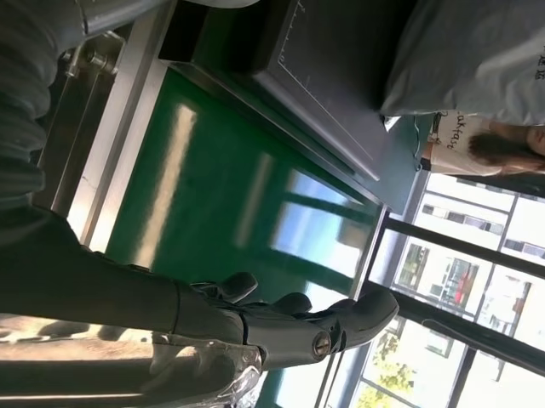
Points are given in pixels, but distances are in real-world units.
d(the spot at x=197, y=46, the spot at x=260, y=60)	4.8 cm
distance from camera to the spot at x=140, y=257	37.2 cm
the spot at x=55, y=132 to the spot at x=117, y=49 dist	7.9 cm
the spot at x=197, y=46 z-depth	28.0 cm
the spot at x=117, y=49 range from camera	29.2 cm
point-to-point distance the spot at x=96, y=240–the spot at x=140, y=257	5.4 cm
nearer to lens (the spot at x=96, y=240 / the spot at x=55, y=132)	the spot at x=55, y=132
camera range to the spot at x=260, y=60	28.9 cm
